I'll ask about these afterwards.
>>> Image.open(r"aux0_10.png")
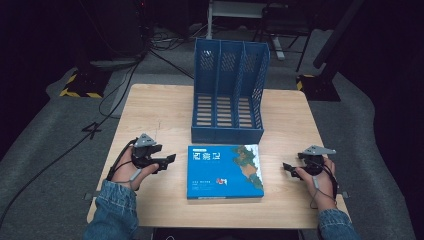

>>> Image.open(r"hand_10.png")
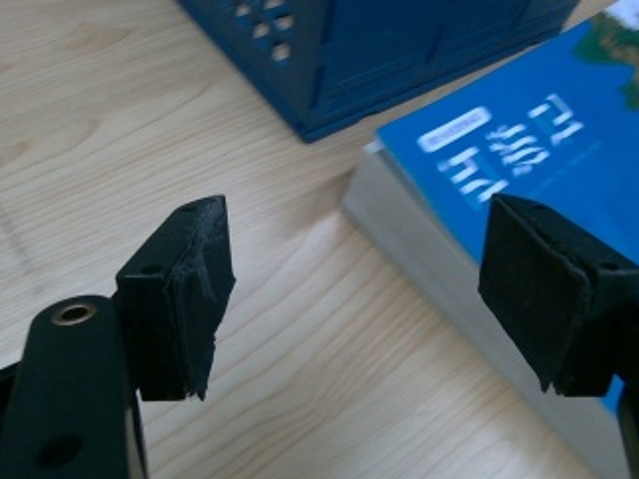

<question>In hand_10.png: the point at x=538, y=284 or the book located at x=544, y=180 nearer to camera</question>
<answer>The point at x=538, y=284.</answer>
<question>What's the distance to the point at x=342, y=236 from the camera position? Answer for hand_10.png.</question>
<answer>0.212 meters.</answer>
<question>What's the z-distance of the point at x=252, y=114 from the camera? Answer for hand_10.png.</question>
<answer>0.243 meters.</answer>
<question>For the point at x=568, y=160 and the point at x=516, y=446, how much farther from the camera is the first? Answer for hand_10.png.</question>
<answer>0.033 meters.</answer>
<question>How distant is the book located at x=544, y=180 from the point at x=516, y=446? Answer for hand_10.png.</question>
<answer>0.114 meters.</answer>
